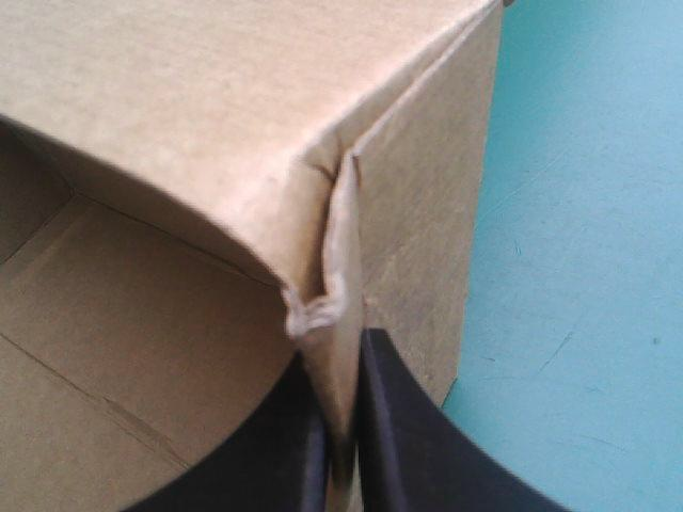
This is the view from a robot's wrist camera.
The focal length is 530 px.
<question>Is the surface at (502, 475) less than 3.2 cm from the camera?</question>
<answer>no</answer>
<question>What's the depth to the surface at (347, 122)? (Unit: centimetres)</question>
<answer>9.0 cm</answer>
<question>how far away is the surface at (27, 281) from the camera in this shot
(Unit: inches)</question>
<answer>10.4 in</answer>
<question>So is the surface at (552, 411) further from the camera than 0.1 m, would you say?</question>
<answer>yes</answer>
